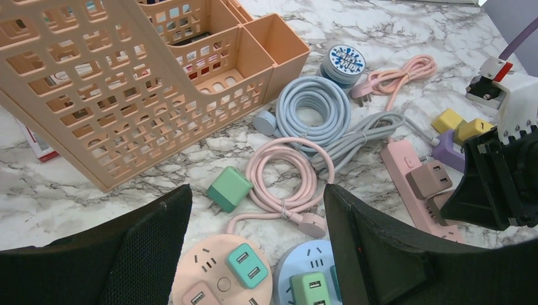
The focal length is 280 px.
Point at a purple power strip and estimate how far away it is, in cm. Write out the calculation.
Location: (447, 154)
Edge pixels: (440, 135), (453, 168)
Size in the image = √((453 − 440)² + (168 − 135)²) = 35 px
Real size ≈ 6.0 cm
Depth = focal length × real size ÷ size in the image = 280 × 6.0 ÷ 35 = 48.0 cm
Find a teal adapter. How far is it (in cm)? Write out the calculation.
Location: (230, 187)
Edge pixels: (217, 203), (241, 174)
Size in the image = √((241 − 217)² + (203 − 174)²) = 38 px
Real size ≈ 4.7 cm
Depth = focal length × real size ÷ size in the image = 280 × 4.7 ÷ 38 = 34.6 cm
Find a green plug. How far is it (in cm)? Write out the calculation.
Location: (309, 283)
Edge pixels: (292, 293), (327, 287)
Size in the image = √((327 − 292)² + (293 − 287)²) = 36 px
Real size ≈ 3.7 cm
Depth = focal length × real size ÷ size in the image = 280 × 3.7 ÷ 36 = 28.8 cm
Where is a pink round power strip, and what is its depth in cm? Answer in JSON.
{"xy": [204, 274], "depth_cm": 29.7}
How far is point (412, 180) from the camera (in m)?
0.394
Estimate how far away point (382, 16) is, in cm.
60.4
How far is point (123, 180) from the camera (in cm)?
34.0
